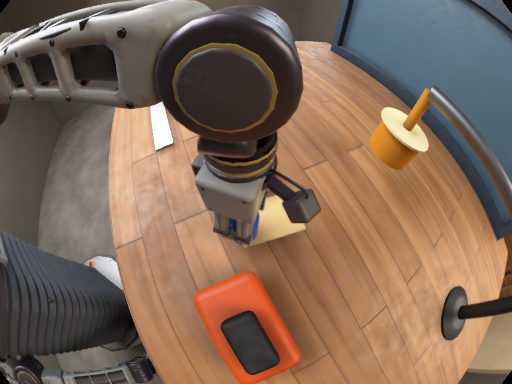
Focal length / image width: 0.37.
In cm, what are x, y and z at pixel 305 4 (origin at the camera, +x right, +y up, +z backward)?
(88.0, 333.4, -206.3)

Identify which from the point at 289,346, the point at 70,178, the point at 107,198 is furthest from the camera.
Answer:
the point at 70,178

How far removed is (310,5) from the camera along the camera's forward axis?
2001 mm

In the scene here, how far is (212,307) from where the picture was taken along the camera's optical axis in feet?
0.75

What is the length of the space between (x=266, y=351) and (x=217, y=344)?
0.08 m

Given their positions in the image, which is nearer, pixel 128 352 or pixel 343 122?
pixel 343 122

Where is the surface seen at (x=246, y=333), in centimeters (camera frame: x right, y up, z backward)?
(-1.2, -17.5, -18.6)

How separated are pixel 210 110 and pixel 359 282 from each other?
400 millimetres

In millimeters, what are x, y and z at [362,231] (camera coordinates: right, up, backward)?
(239, -89, -369)

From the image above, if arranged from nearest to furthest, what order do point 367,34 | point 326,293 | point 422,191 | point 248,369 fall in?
point 248,369, point 326,293, point 422,191, point 367,34

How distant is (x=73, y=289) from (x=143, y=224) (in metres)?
0.52

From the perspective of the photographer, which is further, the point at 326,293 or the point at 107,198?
the point at 107,198

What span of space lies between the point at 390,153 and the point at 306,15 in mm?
3687

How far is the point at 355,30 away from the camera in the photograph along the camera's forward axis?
731 millimetres

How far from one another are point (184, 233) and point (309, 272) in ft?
0.85

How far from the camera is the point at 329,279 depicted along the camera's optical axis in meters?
0.32

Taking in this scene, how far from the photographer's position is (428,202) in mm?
412

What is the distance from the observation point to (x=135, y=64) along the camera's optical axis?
0.204 ft

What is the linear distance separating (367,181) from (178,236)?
18.62 inches

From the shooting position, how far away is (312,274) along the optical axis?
326 mm

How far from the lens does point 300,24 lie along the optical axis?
96.60 inches

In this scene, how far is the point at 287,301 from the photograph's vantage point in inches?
11.84
